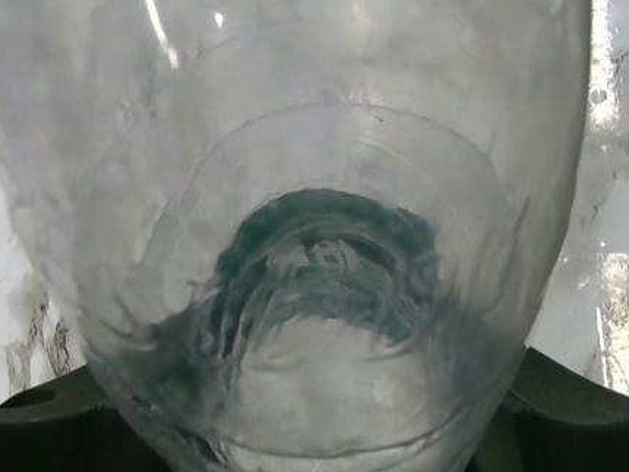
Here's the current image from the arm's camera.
Estimate how far from the lens the surface at x=397, y=27 is. Answer in inches. Return JSON. Answer: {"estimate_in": 10}
What's the distance from my viewpoint to the surface at x=85, y=330 in inches? Return JSON. Answer: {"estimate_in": 12}
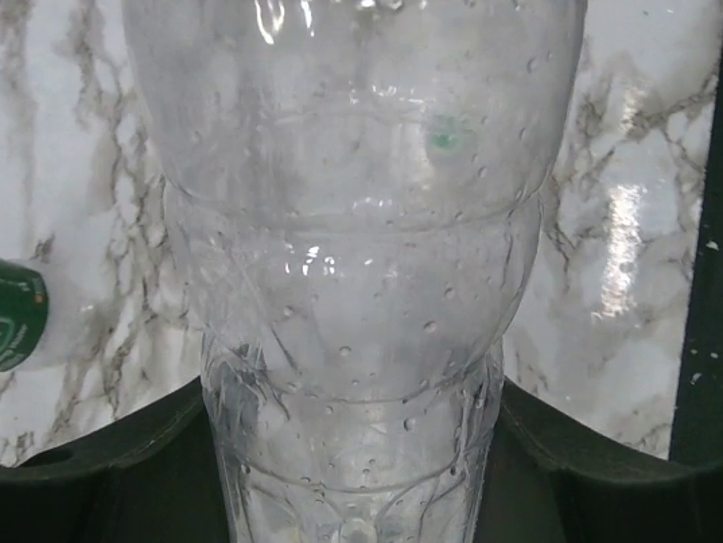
Estimate how far from the lens the surface at x=509, y=342 is. Answer in inches. Return JSON. Answer: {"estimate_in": 11}
What's the distance from my viewpoint to the surface at x=318, y=439 in inches? Return JSON. Answer: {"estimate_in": 3}
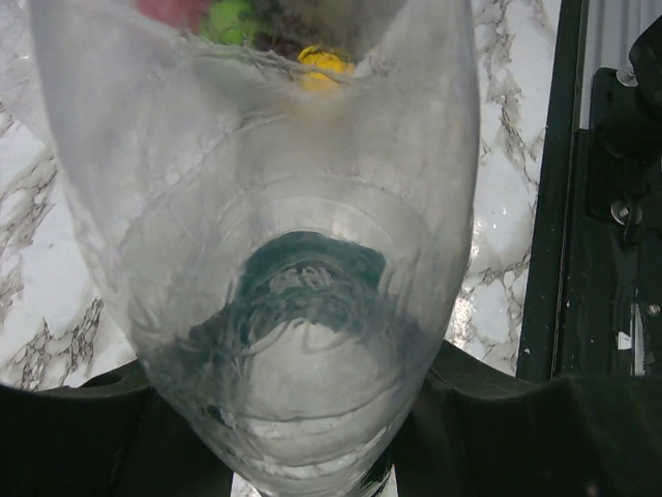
Estimate how far from the lens the surface at x=122, y=343 is. Answer in inches. Return JSON. Answer: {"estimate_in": 14}
What's the distance from my viewpoint to the surface at x=620, y=342 in inches? Return JSON. Answer: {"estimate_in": 14}
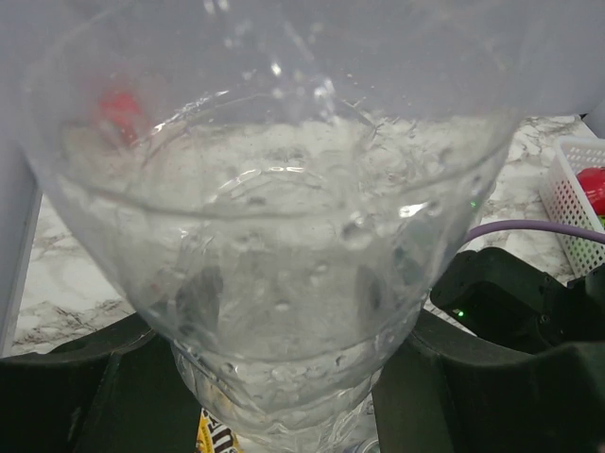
Estimate how far from the lens the surface at x=476, y=397 is. Answer in inches. Return JSON. Answer: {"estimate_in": 2}
What's the distance from my viewpoint to the surface at x=500, y=176 in inches? Return JSON. Answer: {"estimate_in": 28}
